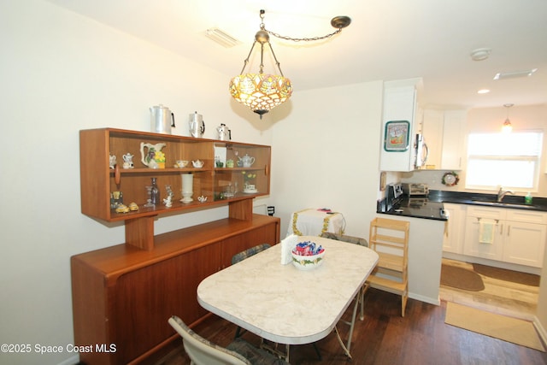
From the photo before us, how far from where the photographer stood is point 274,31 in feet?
6.32

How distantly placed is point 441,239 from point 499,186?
2345mm

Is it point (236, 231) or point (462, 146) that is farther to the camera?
point (462, 146)

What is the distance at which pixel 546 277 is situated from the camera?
2357mm

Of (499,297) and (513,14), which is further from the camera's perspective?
(499,297)

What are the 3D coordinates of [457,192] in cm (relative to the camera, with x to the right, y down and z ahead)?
(318, 18, 441)

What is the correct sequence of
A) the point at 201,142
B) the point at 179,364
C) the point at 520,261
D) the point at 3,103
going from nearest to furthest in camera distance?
the point at 3,103 < the point at 179,364 < the point at 201,142 < the point at 520,261

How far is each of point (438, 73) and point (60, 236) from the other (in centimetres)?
367

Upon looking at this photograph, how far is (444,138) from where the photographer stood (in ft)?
13.8

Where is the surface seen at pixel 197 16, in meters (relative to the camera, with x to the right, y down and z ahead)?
(-0.53, -1.14, 1.77)

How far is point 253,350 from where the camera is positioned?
4.64ft

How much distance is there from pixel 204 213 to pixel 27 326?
1581 millimetres

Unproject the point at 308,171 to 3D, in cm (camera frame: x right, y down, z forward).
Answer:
(49, -15, 356)

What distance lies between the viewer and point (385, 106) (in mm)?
3068

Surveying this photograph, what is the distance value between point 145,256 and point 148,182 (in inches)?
26.3

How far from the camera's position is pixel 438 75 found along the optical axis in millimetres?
2725

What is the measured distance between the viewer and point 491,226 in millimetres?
3760

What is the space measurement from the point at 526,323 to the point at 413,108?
95.9 inches

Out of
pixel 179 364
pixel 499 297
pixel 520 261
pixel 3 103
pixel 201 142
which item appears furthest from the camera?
pixel 520 261

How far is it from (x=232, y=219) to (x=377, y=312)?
187 cm

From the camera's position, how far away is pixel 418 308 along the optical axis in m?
2.76

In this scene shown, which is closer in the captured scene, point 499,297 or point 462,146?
point 499,297

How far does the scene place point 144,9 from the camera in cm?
171
